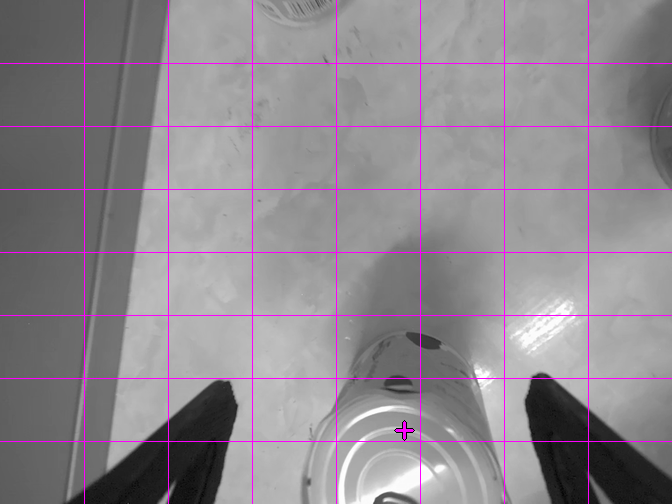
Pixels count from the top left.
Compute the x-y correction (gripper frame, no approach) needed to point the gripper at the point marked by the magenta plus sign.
0.4 inches to the right and 1.0 inches down
